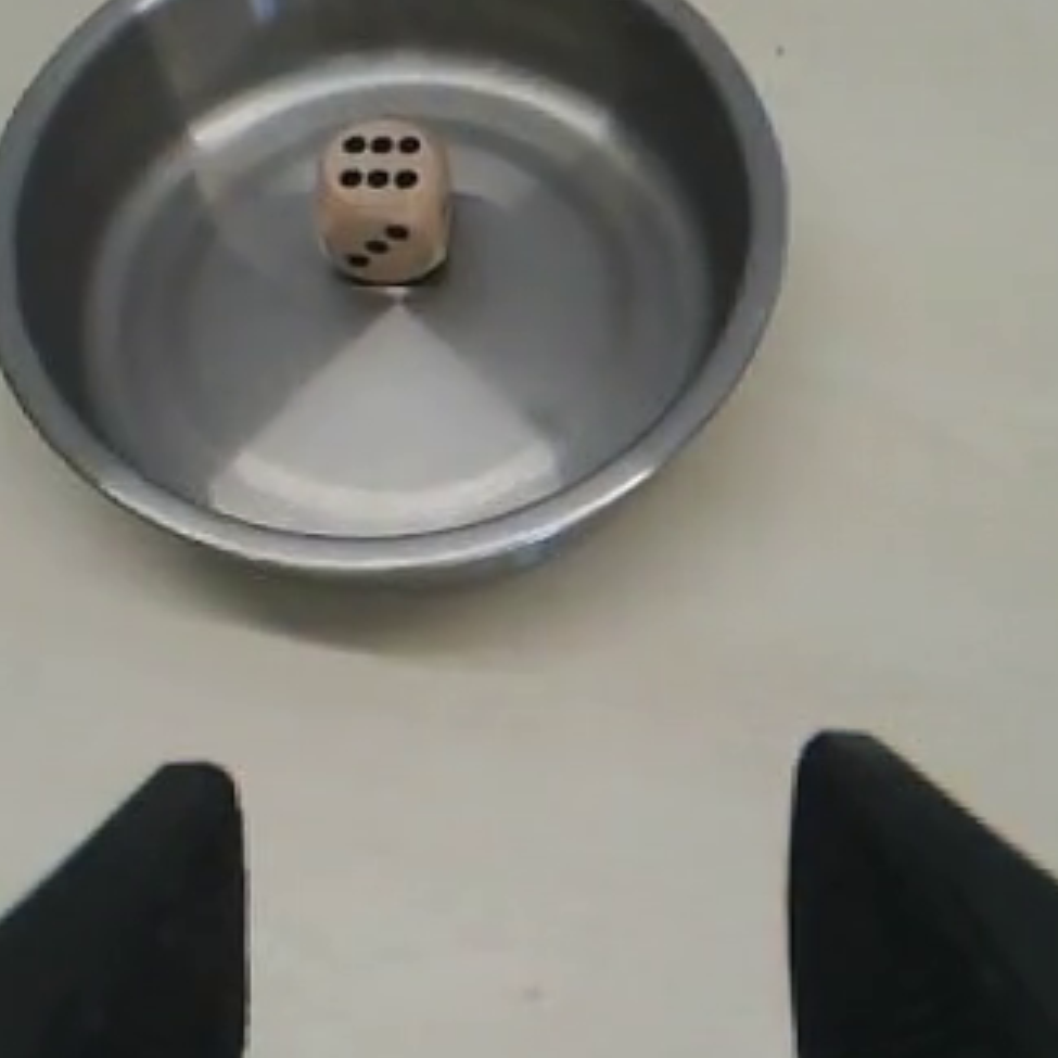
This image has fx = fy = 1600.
the die at column 379, row 167 measured width (centimeters)	3
the die at column 379, row 167 depth value (centimeters)	37
